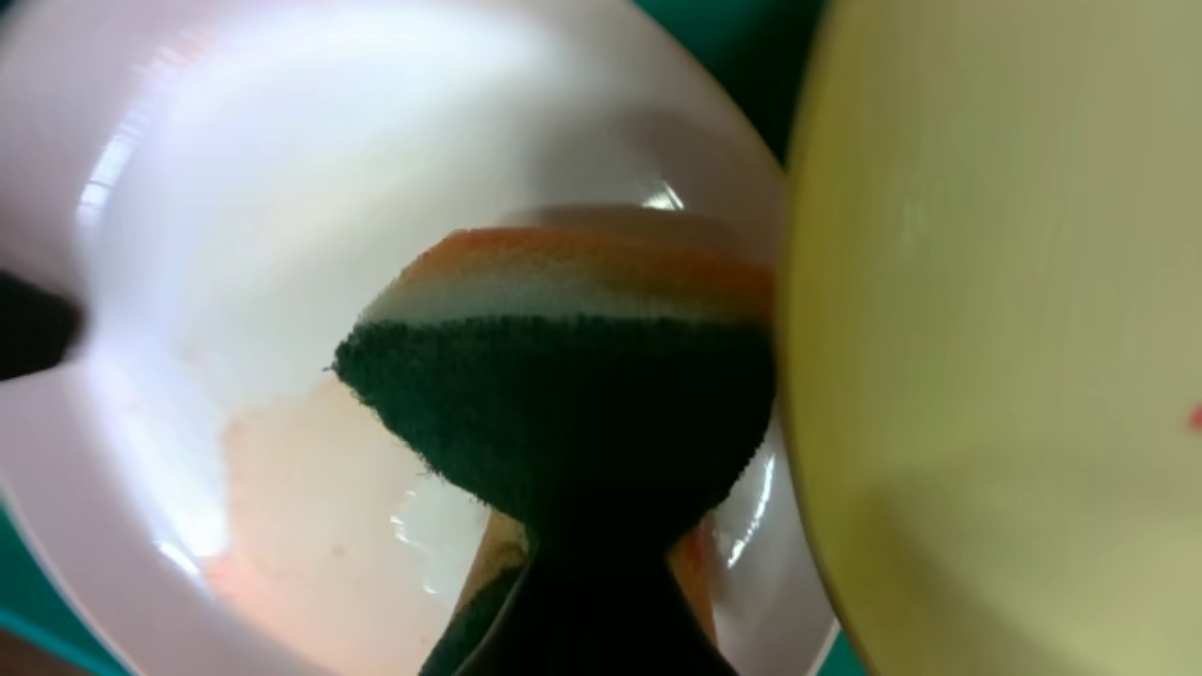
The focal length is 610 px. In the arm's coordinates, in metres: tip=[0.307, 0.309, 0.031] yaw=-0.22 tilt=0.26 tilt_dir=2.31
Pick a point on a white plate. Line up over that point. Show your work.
White plate: pixel (256, 143)
Going straight down, the gripper lands at: (619, 487)
Error right in the image: about -0.074 m
Error up in the image: about 0.062 m
Image right, in the arm's axes = (cos(yaw), sin(yaw)) = (cos(-0.22), sin(-0.22)) = (0.976, -0.218)
Image up, in the arm's axes = (-sin(yaw), cos(yaw)) = (0.218, 0.976)
Move = error right * image right + error up * image up = -0.074 * (0.976, -0.218) + 0.062 * (0.218, 0.976) = (-0.059, 0.077) m
New position = tip + move = (0.307, 0.309) + (-0.059, 0.077) = (0.248, 0.386) m
Length of the move = sqrt((-0.059)^2 + 0.077^2) = 0.097 m
Lined up before moving (within 0.02 m)? 0.097 >= 0.02, so no
